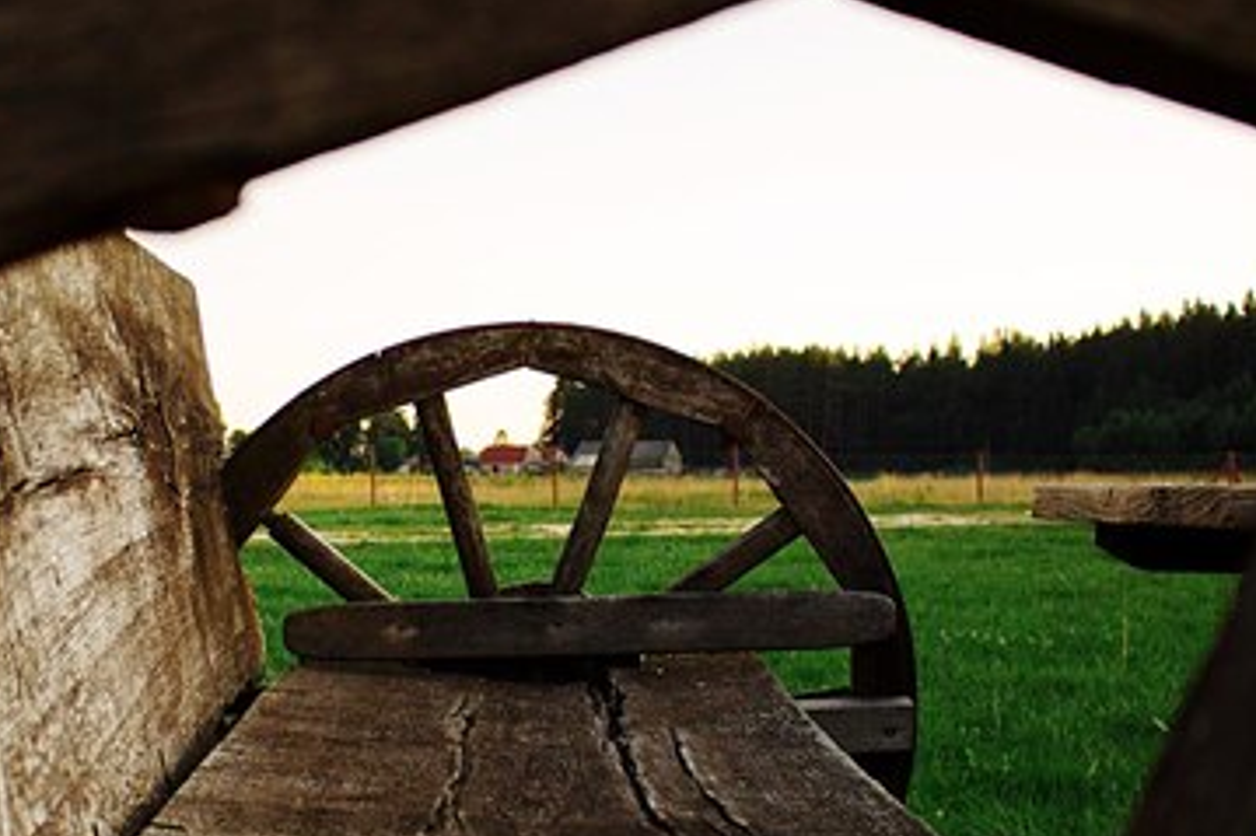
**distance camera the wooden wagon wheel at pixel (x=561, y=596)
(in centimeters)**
Maybe 214.9 cm.

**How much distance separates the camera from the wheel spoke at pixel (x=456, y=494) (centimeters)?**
223.9 cm, roughly.

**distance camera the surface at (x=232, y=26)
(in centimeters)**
Roughly 83.4 cm from the viewpoint.

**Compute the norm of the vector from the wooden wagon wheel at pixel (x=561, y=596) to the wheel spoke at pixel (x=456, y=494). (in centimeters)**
~16.9 cm

